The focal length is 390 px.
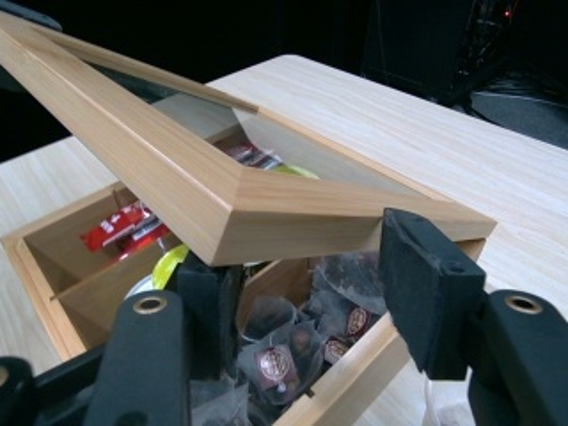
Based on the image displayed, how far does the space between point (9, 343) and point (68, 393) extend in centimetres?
28.2

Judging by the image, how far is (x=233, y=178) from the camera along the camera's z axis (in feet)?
0.289

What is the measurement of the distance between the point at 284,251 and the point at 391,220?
2.7 cm

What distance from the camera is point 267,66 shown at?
0.652 meters

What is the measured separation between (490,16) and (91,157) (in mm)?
1925

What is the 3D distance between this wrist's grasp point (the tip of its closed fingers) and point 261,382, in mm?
122

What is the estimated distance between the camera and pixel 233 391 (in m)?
0.178

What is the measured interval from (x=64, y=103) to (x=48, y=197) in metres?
0.334

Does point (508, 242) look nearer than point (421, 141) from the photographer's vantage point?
Yes

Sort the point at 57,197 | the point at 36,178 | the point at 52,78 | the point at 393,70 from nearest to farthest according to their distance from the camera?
1. the point at 52,78
2. the point at 57,197
3. the point at 36,178
4. the point at 393,70

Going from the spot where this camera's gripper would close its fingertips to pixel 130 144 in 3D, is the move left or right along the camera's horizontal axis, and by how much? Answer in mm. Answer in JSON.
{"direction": "left", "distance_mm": 44}

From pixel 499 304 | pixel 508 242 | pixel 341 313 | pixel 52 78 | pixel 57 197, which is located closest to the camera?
pixel 499 304

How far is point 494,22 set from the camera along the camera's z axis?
1.784m

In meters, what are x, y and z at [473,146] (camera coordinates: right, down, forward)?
(0.224, -0.079, 0.459)

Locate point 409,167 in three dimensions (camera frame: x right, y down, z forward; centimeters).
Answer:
(13.9, -5.0, 43.0)

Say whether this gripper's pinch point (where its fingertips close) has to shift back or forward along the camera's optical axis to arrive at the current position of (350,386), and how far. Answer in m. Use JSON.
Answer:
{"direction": "forward", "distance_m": 0.068}

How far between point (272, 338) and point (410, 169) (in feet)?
0.918

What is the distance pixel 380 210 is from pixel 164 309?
0.079 metres

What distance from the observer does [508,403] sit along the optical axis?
0.210 ft

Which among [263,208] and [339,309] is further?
[339,309]

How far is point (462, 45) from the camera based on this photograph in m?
1.640

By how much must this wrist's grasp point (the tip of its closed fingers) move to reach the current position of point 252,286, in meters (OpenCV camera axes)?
(-0.025, 0.035, 0.114)

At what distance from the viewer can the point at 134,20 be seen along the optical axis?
3.086 feet

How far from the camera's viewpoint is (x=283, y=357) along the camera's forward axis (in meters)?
0.207

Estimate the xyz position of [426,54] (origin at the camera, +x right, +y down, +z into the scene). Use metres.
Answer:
(0.622, -0.692, 1.683)

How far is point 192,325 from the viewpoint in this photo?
2.88 inches

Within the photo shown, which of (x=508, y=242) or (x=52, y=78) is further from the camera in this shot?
(x=508, y=242)
